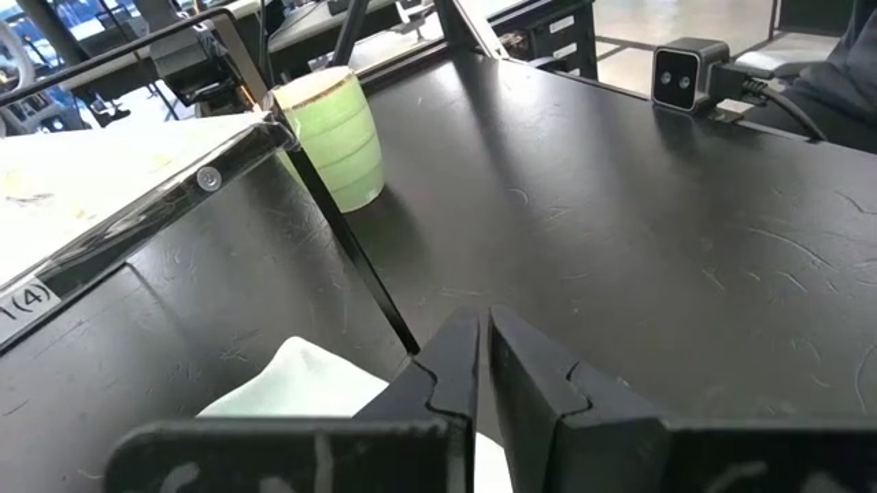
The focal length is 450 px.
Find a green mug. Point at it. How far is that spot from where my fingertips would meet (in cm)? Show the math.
Where the fingertips would meet: at (483, 328), depth ≈ 11.0 cm
Green mug: at (321, 100), depth ≈ 33.2 cm
Forward = object depth - fingertip depth = 33.2 - 11.0 = 22.2 cm
Right of the fingertips ≈ -10.1 cm
Down from the fingertips ≈ -13.2 cm
Distance = √(forward² + right² + down²) = √(22.2² + (-10.1)² + (-13.2)²) = 27.7 cm
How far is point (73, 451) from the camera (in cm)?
26.1
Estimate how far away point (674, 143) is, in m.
0.317
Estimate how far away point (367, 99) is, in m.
0.635
